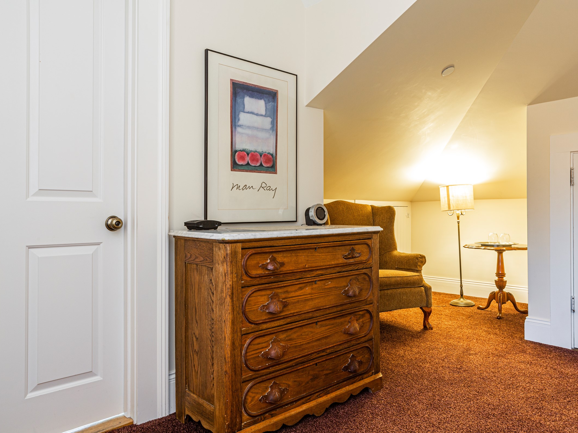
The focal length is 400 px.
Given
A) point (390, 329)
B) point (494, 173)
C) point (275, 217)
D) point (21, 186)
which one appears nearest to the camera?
point (21, 186)

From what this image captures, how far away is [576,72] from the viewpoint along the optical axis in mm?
2605

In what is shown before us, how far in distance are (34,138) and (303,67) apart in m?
1.52

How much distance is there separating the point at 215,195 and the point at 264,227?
0.30 meters

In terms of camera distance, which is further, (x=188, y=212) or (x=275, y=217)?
(x=275, y=217)

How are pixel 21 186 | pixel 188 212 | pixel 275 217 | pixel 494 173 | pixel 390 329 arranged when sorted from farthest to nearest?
pixel 494 173 > pixel 390 329 > pixel 275 217 > pixel 188 212 > pixel 21 186

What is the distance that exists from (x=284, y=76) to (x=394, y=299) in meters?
1.86

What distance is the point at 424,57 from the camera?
2476mm

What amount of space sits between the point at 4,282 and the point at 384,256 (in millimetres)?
2900

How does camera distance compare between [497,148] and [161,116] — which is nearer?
[161,116]

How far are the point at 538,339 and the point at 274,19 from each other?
287cm

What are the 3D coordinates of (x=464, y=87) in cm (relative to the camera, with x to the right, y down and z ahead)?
(135, -100, 305)

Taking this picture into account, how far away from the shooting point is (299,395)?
172cm

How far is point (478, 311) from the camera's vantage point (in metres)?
3.81

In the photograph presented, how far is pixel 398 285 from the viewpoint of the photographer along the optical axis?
3115 millimetres

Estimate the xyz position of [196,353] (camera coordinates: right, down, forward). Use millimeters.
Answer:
(-384, 573, 1665)

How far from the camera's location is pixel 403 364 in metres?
2.43

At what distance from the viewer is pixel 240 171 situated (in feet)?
6.94

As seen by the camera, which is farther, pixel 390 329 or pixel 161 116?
pixel 390 329

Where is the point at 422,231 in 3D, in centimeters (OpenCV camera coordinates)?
(165, 19, 488)

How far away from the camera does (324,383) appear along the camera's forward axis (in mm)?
1815

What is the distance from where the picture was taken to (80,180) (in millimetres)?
1697

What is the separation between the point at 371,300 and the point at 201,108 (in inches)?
51.1
